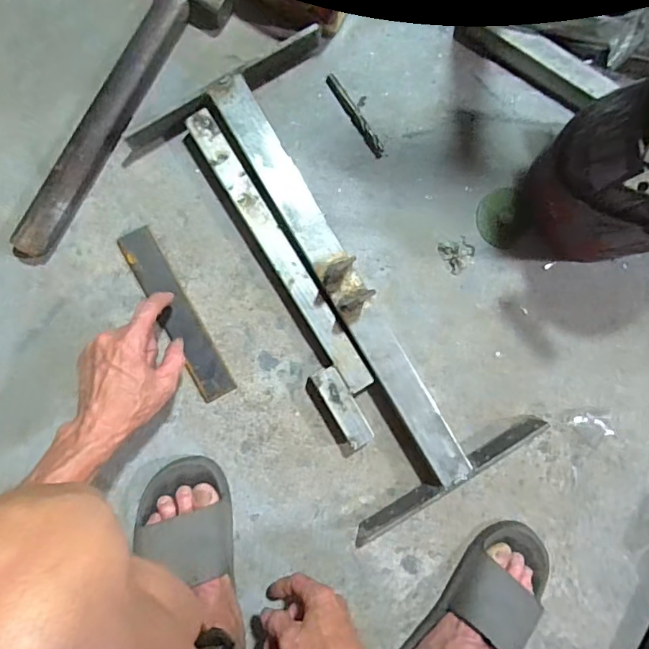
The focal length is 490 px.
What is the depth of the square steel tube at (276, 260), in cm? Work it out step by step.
Opposite edges: (192, 114), (361, 390)
Real size ≈ 36.3 cm
Size in the image = sqrt((361 - 192)^2 + (390 - 114)^2) = 324 px
Depth = focal length * real size / size in the image = 490 * 36.3 / 324 = 54.9 cm
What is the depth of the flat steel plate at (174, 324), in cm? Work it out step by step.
Opposite edges: (130, 232), (222, 395)
Real size ≈ 21.4 cm
Size in the image = sqrt((222 - 130)^2 + (395 - 232)^2) = 187 px
Depth = focal length * real size / size in the image = 490 * 21.4 / 187 = 56.1 cm
